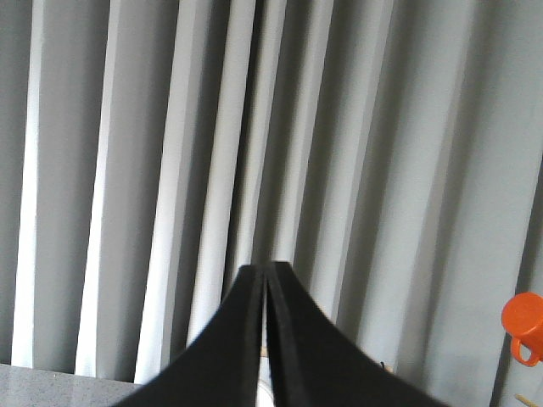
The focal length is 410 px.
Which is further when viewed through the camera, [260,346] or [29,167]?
[29,167]

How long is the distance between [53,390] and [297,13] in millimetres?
731

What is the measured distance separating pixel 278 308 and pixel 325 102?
628 mm

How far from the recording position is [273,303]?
92mm

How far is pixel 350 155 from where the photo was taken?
2.220 ft

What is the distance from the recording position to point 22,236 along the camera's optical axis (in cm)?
71.2

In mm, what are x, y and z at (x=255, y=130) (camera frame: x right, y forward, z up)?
(-26, 677, 89)

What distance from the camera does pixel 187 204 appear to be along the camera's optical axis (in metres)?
0.714

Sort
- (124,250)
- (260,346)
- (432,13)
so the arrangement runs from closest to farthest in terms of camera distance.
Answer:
1. (260,346)
2. (432,13)
3. (124,250)

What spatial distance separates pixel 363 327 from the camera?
0.742m

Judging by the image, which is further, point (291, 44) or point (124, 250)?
point (124, 250)

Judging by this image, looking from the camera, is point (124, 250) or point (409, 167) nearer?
point (409, 167)

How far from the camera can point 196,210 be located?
73.2cm

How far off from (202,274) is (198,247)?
5.3cm

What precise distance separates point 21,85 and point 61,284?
1.150ft

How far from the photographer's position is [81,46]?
69.8cm

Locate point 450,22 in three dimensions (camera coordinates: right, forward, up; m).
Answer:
(0.273, 0.640, 0.248)

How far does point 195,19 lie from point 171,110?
147 millimetres

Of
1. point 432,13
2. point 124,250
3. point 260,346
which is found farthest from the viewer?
point 124,250

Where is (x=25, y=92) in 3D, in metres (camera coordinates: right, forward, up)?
(-0.420, 0.714, 0.157)

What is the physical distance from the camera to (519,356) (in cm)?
55.5

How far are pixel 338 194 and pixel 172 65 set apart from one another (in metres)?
0.347

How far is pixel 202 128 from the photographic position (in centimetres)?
70.4
